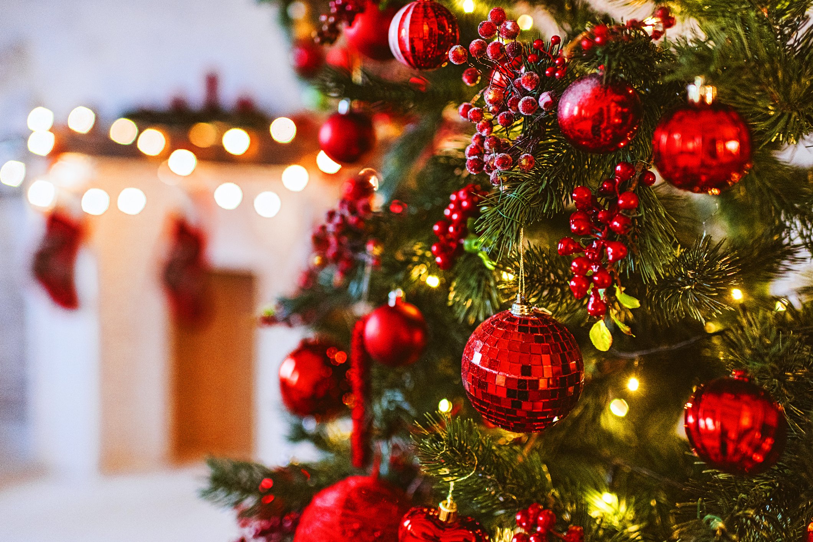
> Compute the real length of the red berry cluster at pixel (507,93). Use cm.
approximately 11.0cm
